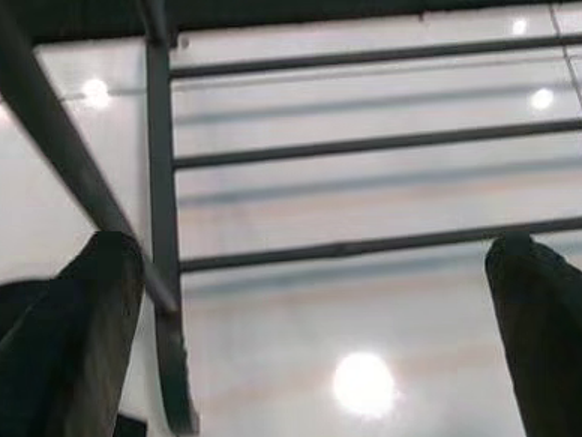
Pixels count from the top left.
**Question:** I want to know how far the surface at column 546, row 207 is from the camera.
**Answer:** ~744 mm

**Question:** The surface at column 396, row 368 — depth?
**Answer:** ~678 mm

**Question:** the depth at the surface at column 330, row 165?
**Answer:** ~742 mm

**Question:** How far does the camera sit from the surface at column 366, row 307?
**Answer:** ~694 mm

